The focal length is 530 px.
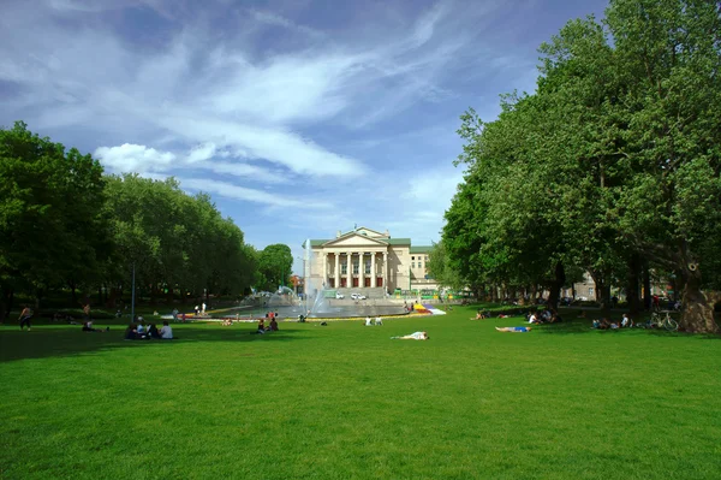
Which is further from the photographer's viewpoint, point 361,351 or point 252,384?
point 361,351

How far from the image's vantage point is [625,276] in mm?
42062

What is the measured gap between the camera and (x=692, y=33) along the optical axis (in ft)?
70.1

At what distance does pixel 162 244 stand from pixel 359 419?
48199 millimetres

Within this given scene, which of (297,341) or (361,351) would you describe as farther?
(297,341)

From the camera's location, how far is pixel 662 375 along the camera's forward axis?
38.1 feet

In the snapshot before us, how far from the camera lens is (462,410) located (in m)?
8.43

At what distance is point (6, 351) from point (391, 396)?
12976mm

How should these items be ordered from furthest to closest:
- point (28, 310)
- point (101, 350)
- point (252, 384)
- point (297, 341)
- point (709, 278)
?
point (709, 278) > point (28, 310) > point (297, 341) > point (101, 350) > point (252, 384)

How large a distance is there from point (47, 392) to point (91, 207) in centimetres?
3130

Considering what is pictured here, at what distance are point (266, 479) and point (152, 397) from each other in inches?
181

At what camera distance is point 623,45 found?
21828mm

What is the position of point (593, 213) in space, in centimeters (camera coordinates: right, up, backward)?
(974, 111, -2212)

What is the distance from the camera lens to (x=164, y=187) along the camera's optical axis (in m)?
56.6

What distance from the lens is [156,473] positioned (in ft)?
18.7

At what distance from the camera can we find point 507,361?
14359 mm

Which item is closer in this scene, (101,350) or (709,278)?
(101,350)

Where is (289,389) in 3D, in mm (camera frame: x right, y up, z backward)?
(-1379, -2873, -10180)

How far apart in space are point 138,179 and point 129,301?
1909 centimetres

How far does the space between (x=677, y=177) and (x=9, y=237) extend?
1354 inches

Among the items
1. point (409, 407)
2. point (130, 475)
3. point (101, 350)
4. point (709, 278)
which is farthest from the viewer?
point (709, 278)

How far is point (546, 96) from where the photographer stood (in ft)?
82.4

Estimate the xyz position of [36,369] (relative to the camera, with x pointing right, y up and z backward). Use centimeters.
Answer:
(-743, -298, -1211)
